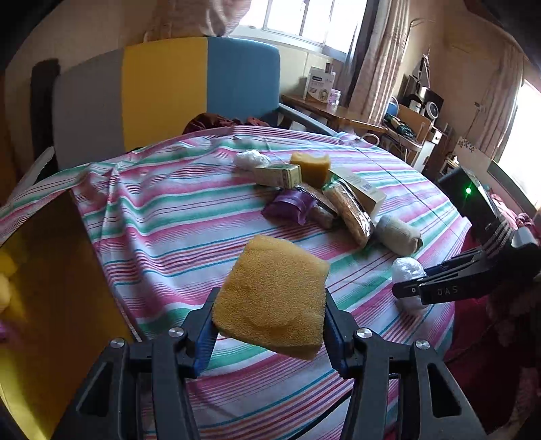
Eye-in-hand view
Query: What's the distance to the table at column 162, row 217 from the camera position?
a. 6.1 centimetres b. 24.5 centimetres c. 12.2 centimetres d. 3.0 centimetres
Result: b
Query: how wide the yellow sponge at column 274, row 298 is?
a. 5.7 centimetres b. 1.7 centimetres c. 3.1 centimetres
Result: a
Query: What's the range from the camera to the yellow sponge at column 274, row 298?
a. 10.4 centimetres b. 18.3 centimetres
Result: a
